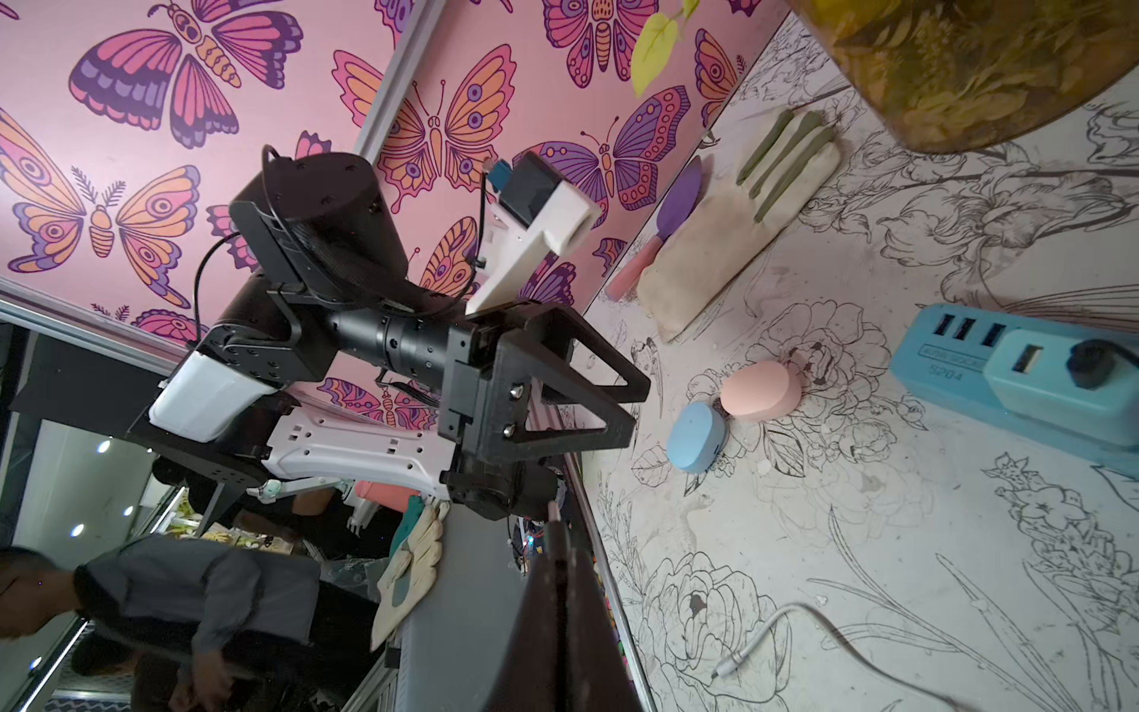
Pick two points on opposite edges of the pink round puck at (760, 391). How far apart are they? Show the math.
Actual size: about 4.3 cm
Edges: (751, 364), (769, 418)
Size in pixels = sqrt((769 - 751)^2 + (418 - 364)^2) = 57 px
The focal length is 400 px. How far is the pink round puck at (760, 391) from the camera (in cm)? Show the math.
Depth = focal length * actual size / size in pixels = 400 * 4.3 / 57 = 30.2 cm
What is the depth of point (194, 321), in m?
0.644
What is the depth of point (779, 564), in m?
0.279
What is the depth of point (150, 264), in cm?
59.4
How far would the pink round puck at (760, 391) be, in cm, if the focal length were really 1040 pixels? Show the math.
Depth = focal length * actual size / size in pixels = 1040 * 4.3 / 57 = 78.5 cm
